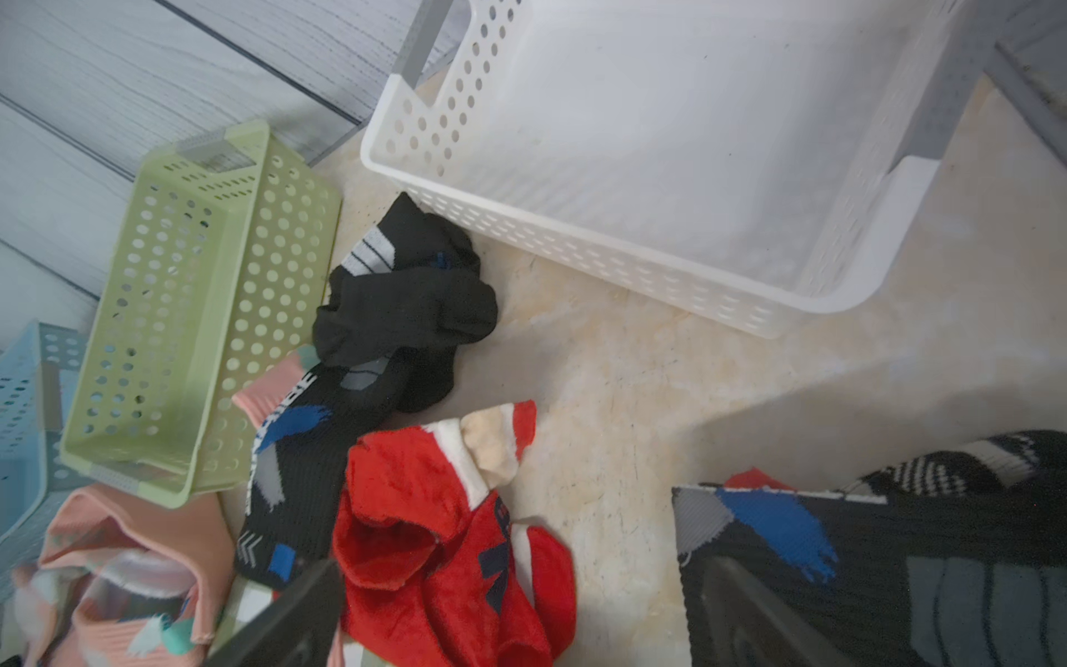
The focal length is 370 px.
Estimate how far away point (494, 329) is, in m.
0.288
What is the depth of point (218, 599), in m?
0.299
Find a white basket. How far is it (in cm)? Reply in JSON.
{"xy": [706, 149], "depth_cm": 24.9}
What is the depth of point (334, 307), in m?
0.286
